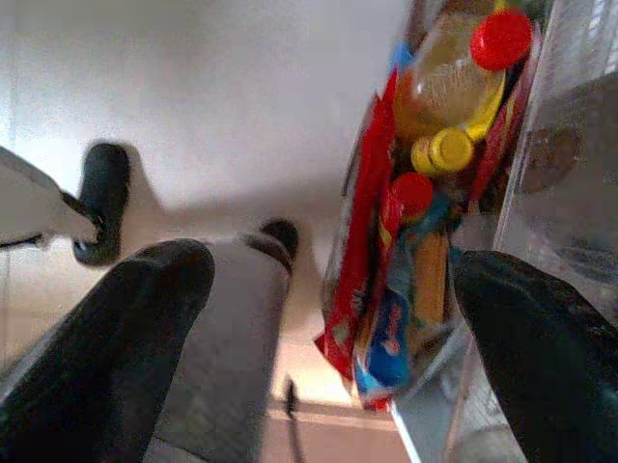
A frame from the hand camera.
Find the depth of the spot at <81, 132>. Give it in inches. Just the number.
23.9
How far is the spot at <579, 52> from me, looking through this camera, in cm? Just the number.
25.3
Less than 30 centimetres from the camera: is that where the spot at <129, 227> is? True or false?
false
